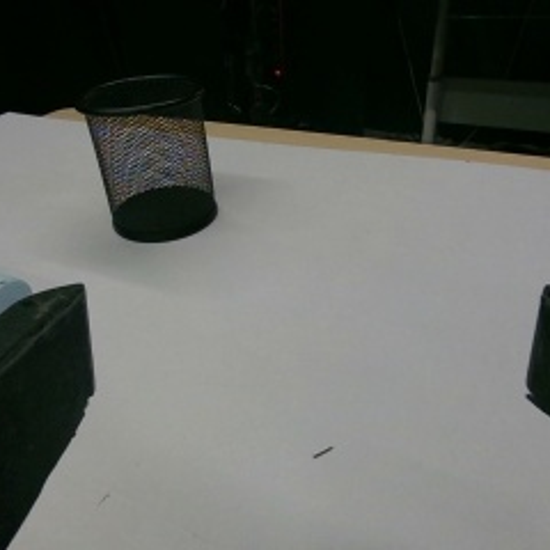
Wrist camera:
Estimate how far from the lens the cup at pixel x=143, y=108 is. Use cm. 30.9 cm
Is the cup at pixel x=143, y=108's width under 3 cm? No
